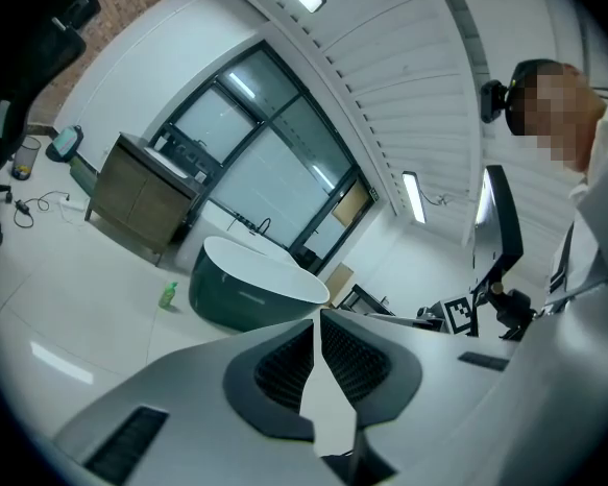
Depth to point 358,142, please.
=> It's 2.0 metres away.
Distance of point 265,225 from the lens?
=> Maybe 2.3 metres.
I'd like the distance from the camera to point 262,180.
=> Somewhere near 2.1 metres.
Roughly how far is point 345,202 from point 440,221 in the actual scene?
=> About 1.9 metres apart.
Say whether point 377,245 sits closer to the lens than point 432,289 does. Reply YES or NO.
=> NO
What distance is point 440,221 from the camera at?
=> Approximately 2.3 metres.
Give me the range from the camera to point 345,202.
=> I'd say 2.8 metres.
